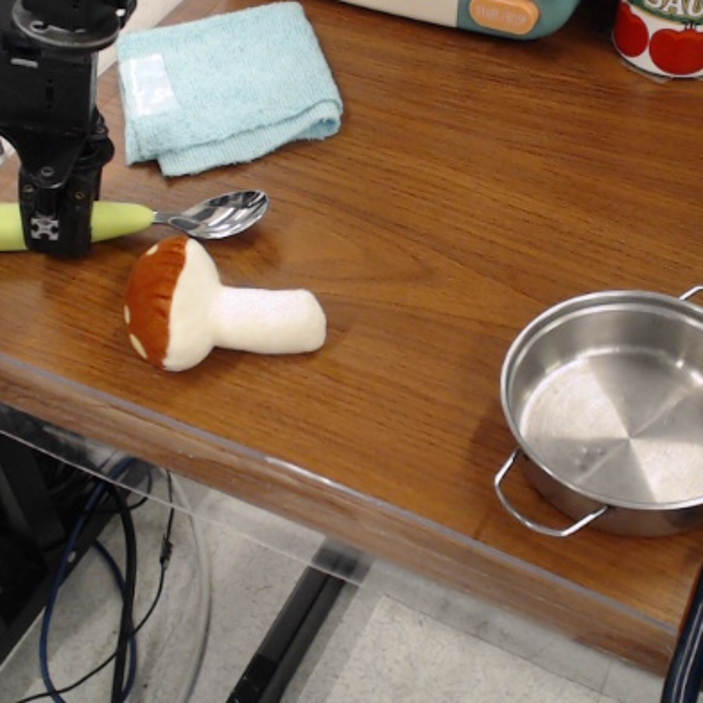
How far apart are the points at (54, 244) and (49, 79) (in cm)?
7.9
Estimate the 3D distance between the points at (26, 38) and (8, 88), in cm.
2.4
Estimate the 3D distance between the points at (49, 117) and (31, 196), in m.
0.03
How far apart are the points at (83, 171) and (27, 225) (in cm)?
3.4
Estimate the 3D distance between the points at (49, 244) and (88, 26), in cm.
10.5
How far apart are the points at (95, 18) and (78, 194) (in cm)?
7.4
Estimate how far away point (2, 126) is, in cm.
43.9
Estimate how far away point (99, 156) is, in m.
0.49
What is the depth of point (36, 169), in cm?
42.2
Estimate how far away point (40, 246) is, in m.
0.47
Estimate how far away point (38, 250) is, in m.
0.48
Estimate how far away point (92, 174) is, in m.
0.46
